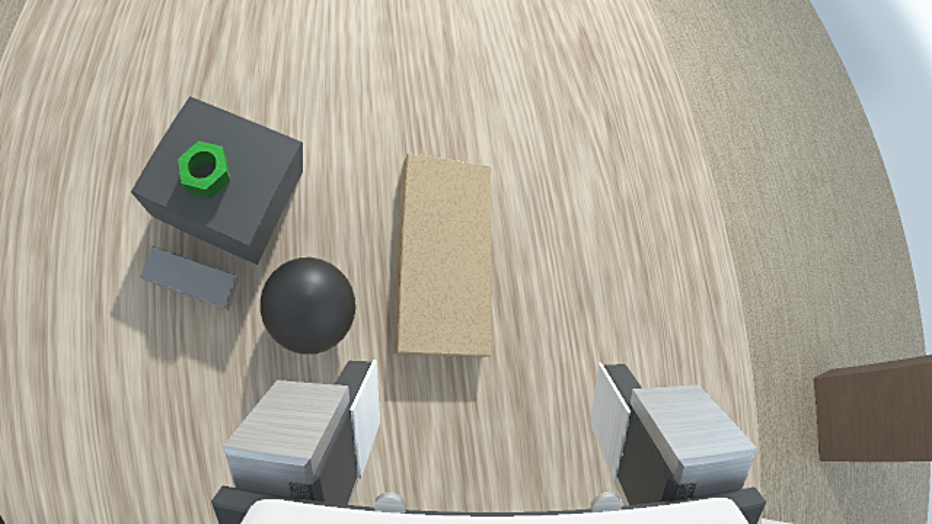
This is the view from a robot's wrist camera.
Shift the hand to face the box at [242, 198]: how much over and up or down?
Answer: It needs 15.9 cm to the left and 4.1 cm up.
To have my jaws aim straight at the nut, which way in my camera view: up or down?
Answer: Shift up.
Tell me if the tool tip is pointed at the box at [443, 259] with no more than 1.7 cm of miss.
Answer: No
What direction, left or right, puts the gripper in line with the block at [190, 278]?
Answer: The block at [190, 278]? left.
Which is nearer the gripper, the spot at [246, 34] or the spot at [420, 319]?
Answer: It's the spot at [420, 319] that's closer.
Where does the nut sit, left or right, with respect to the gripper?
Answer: The nut? left.
